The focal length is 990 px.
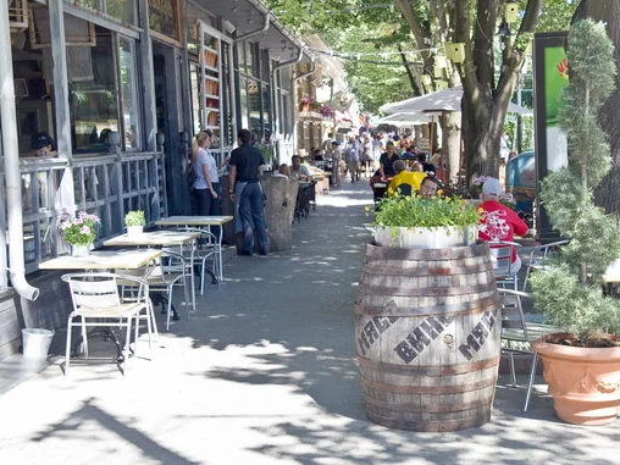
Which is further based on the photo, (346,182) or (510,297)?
(346,182)

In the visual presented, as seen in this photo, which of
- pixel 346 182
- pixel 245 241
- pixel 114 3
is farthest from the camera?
pixel 346 182

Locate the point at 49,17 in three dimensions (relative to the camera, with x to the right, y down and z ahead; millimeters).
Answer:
(-2505, -2065, 9549)

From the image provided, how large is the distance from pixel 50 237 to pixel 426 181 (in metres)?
4.29

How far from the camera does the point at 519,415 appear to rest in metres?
6.02

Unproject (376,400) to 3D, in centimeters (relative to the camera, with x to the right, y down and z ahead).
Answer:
(39, 98, 576)

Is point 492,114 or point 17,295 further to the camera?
point 492,114

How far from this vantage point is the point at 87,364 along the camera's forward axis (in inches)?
300

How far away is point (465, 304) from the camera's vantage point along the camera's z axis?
18.1ft

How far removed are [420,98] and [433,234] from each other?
41.6 ft

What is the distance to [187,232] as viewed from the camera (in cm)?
1032

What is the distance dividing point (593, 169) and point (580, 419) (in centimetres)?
159

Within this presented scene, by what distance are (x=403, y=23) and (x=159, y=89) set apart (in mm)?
13987

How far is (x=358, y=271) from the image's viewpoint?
12742mm

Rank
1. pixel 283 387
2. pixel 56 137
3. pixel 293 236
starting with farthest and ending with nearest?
pixel 293 236
pixel 56 137
pixel 283 387

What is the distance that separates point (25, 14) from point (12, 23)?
0.22 m

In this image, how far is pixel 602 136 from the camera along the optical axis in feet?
20.7

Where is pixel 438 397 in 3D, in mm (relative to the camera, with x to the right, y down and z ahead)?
(727, 931, 5575)

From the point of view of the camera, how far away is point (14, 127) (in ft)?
25.7

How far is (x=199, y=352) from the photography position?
804 centimetres

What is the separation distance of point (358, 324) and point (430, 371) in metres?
0.53

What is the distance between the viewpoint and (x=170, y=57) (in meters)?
14.6

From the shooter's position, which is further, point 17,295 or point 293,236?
point 293,236
